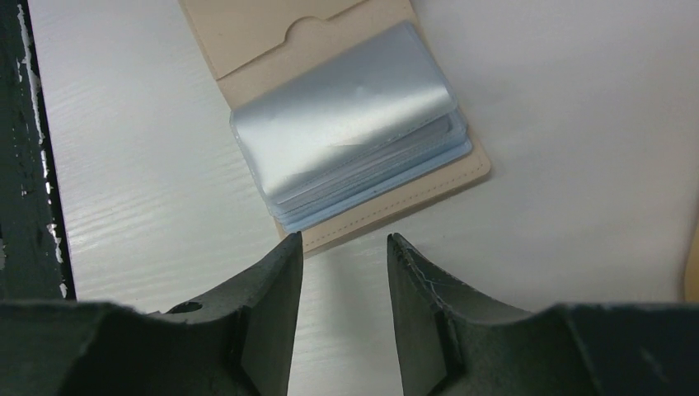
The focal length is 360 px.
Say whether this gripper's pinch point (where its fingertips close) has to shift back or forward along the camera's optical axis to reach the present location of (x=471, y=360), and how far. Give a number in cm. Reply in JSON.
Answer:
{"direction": "back", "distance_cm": 9.7}

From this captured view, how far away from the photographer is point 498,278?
0.519 ft

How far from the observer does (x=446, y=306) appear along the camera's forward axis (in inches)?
2.88

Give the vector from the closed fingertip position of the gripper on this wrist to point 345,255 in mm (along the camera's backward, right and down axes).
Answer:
(-23, 1, 10)

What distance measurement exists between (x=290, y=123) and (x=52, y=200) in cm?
16.2

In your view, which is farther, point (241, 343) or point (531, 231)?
point (531, 231)

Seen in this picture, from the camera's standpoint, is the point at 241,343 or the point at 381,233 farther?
the point at 381,233

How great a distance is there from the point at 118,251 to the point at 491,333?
21.5 cm

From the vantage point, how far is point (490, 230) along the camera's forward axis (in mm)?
160

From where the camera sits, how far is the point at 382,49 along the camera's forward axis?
0.162 meters

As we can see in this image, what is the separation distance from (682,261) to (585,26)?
108 mm

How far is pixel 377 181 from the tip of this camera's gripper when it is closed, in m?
0.035

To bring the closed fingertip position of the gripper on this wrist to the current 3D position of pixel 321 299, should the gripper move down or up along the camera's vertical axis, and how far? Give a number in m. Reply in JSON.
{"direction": "down", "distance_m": 0.032}

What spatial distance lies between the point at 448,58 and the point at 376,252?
3.91 inches

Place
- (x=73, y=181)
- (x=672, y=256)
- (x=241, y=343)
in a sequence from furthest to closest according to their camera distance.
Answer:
(x=73, y=181)
(x=672, y=256)
(x=241, y=343)

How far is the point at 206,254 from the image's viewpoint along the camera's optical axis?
0.188 meters

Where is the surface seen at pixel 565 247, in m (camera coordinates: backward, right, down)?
(-0.154, 0.094, 0.021)

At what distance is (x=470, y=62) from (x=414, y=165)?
0.056 metres

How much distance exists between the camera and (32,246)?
21.1 centimetres

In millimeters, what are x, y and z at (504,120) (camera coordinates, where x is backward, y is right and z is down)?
(-163, 72, -36)

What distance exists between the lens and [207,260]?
18.8 centimetres

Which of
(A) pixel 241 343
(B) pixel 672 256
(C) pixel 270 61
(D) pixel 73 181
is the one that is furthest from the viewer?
(D) pixel 73 181

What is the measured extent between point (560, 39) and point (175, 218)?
0.689 ft

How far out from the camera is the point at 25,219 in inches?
8.39

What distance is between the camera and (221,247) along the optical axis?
0.187 metres

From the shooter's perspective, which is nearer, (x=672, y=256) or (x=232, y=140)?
(x=672, y=256)

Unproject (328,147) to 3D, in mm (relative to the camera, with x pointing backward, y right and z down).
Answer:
(-160, -9, -23)
